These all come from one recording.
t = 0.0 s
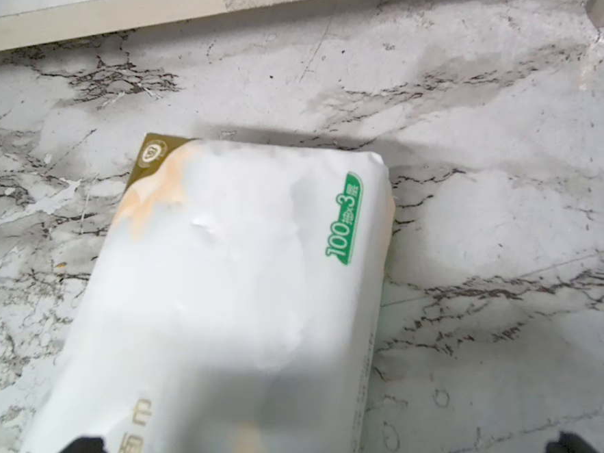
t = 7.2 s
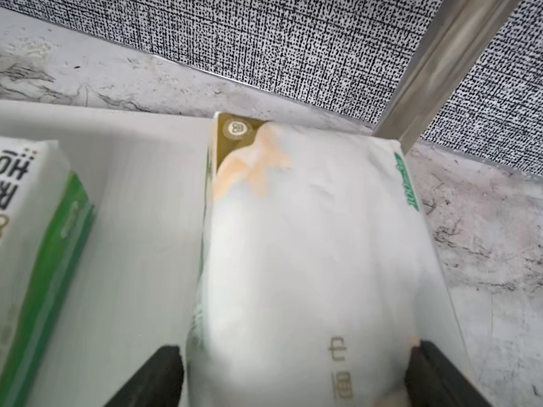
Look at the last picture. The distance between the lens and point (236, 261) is 3.9 in.
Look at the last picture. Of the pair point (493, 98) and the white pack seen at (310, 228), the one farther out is point (493, 98).
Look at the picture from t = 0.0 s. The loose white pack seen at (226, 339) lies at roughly 5.0 in from the camera.
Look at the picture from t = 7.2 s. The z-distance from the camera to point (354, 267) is 4.0 in.
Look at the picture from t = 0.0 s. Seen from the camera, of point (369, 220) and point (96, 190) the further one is point (96, 190).
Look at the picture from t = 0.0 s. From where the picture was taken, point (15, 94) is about 10.9 in away.
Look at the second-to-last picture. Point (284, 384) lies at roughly 4.8 in from the camera.
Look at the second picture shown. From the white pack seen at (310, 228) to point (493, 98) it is 11.5 in.
